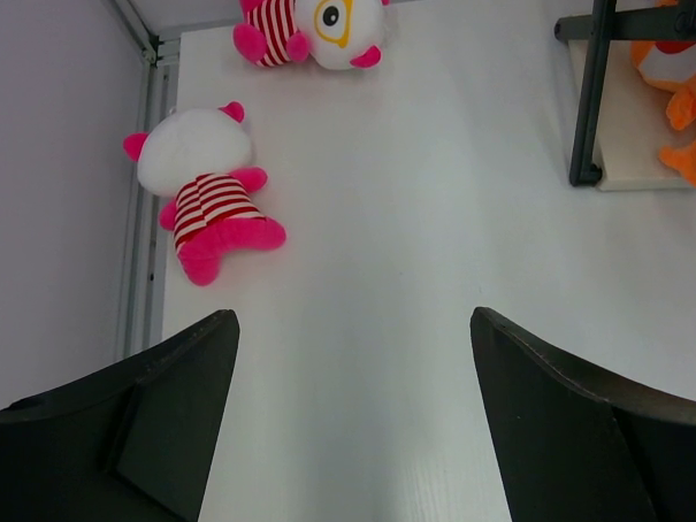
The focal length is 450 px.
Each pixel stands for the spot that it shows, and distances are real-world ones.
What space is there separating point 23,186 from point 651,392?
1.660 feet

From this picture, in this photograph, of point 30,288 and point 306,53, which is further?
point 306,53

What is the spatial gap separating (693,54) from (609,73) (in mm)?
87

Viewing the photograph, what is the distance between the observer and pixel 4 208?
39.6cm

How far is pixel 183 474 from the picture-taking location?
0.103 m

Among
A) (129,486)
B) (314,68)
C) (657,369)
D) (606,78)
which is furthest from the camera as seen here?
(314,68)

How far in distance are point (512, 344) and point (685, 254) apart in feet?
1.561

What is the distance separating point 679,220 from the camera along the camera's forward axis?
47.8cm

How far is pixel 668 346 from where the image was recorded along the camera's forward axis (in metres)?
0.436

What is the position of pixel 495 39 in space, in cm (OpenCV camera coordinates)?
(19.4, -29.2, 58.7)

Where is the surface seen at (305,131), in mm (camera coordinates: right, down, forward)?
(-53, -163, 565)

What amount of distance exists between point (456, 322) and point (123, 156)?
1.562ft

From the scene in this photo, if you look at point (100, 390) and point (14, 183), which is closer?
point (100, 390)

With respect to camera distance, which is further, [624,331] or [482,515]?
[624,331]

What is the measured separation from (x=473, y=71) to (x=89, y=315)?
0.546 metres

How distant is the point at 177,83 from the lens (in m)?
0.633

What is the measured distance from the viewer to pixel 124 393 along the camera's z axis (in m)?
0.080

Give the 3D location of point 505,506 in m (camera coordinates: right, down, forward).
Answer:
(0.143, 0.223, 0.403)

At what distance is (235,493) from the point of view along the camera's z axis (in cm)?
43.0

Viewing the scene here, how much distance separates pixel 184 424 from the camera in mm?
104

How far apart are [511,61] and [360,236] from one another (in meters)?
0.307

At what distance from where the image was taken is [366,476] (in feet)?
1.388

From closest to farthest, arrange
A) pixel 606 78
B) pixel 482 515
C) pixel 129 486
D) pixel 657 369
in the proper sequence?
pixel 129 486 → pixel 482 515 → pixel 657 369 → pixel 606 78
